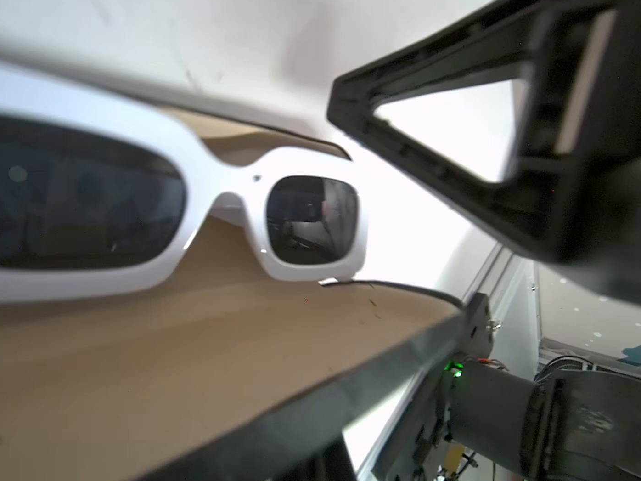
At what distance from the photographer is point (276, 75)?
0.133m

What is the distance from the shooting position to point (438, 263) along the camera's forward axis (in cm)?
26.6

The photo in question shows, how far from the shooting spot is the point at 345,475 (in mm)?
66

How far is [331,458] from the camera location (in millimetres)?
69

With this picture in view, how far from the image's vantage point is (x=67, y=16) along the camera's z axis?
0.267 ft

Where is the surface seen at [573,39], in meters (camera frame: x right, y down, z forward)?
(0.055, -0.041, 0.067)

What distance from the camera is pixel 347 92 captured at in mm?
105

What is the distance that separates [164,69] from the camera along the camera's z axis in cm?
10.0

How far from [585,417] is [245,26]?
28.5cm

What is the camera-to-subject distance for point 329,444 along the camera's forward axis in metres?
0.066

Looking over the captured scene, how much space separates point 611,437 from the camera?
7.71 inches

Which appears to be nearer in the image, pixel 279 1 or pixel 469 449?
pixel 279 1

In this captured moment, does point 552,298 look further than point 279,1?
Yes

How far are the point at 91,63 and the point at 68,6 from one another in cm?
1.4

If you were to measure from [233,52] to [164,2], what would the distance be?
2.7 cm

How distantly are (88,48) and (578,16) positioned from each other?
0.406ft

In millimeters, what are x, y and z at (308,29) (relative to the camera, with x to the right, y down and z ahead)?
(-6, -95, 144)

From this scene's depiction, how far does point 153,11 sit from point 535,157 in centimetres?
11.8

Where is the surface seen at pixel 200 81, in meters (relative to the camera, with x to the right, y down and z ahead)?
(-0.044, -0.055, 0.109)

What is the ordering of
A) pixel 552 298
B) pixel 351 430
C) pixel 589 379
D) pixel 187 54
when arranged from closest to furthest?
1. pixel 187 54
2. pixel 351 430
3. pixel 589 379
4. pixel 552 298

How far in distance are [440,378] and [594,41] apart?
0.249 meters

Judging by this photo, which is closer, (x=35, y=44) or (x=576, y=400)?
(x=35, y=44)

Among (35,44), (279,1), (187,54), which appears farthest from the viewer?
(279,1)
